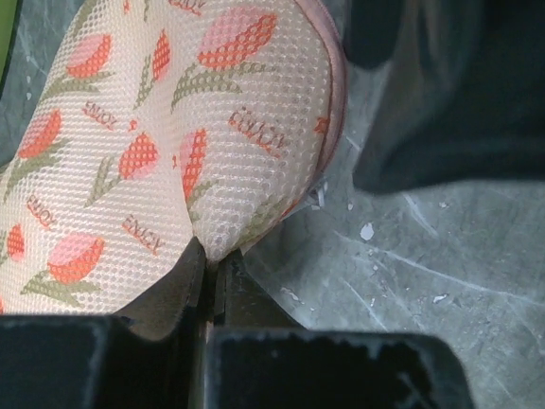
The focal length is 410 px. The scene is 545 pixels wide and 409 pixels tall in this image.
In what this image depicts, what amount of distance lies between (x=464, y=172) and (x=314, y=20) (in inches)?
2.75

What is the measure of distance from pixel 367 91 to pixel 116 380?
0.648ft

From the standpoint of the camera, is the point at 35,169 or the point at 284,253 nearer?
the point at 35,169

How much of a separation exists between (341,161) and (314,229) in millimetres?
38

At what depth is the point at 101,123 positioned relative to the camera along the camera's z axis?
0.183m

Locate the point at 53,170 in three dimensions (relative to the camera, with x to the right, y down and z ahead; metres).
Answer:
(-0.103, -0.016, 0.183)

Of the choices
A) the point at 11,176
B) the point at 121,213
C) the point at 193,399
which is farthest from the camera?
the point at 11,176

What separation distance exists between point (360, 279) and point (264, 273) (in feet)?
0.165

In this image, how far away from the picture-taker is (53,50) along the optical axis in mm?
245

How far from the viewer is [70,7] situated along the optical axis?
0.790 ft

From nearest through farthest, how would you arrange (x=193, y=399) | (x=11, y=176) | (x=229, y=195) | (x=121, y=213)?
1. (x=193, y=399)
2. (x=229, y=195)
3. (x=121, y=213)
4. (x=11, y=176)

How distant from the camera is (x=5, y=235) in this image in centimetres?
18.8

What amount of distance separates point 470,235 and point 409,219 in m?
0.028

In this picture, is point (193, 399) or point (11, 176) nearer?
point (193, 399)

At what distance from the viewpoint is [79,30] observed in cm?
19.2

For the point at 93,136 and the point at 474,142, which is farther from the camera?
the point at 93,136

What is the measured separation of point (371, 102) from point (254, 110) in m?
0.104

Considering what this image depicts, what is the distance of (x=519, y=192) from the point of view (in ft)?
0.648

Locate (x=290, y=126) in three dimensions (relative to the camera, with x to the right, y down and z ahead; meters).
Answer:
(0.005, -0.023, 0.121)

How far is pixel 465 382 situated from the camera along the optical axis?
3.4cm

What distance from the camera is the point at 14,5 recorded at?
0.791 feet

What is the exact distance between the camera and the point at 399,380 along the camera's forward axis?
0.033 metres

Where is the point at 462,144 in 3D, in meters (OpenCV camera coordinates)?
(0.037, -0.012, 0.083)
